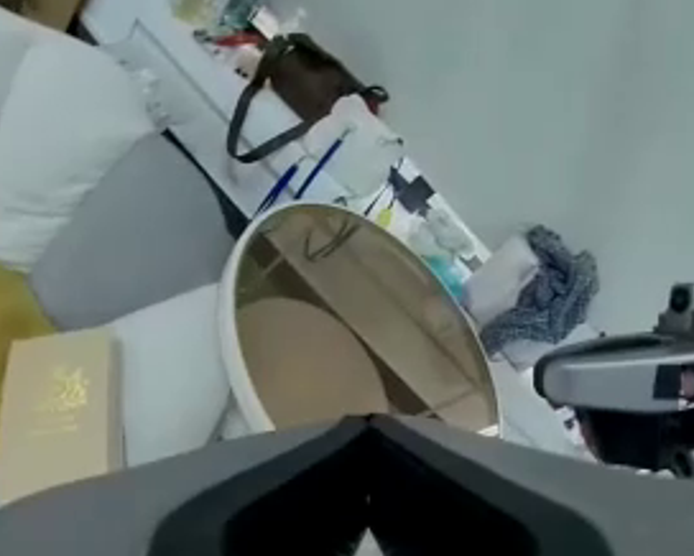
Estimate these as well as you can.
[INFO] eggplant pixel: not visible
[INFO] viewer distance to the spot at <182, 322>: 56 cm
